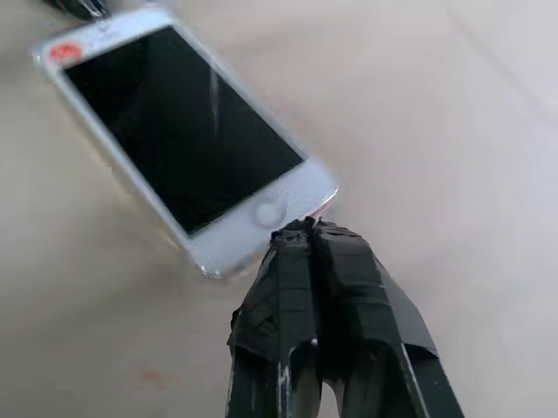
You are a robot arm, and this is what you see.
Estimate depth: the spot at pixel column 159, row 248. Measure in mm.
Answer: 119 mm
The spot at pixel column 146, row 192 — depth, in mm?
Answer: 121 mm
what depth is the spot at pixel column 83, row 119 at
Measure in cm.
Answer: 13.3 cm
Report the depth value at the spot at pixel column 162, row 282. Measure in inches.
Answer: 4.5 in
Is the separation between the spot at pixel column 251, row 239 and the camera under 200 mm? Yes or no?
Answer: yes
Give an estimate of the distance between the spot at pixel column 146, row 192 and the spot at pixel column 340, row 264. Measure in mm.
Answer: 81 mm
